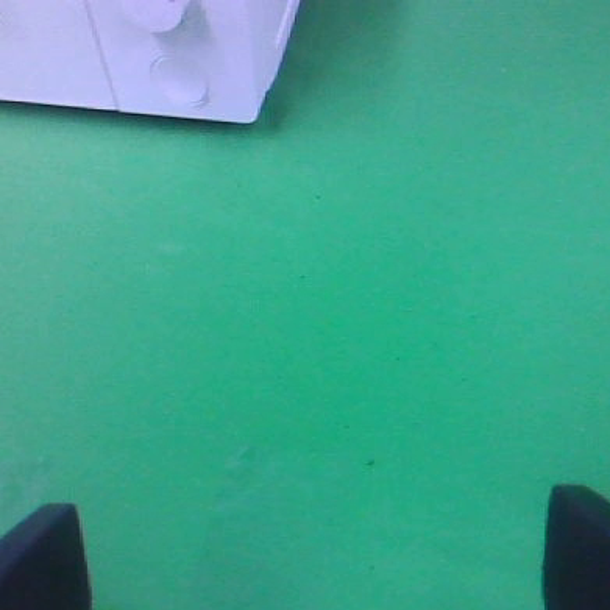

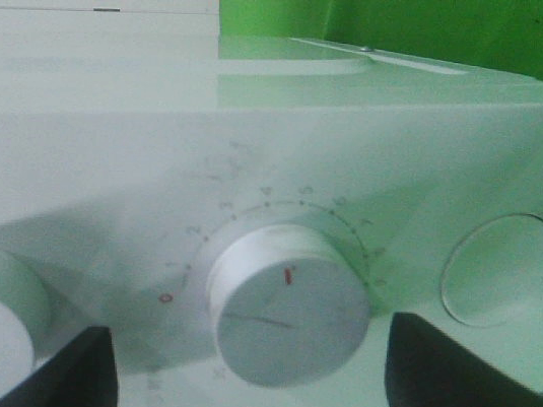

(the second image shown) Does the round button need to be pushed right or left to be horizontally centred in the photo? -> left
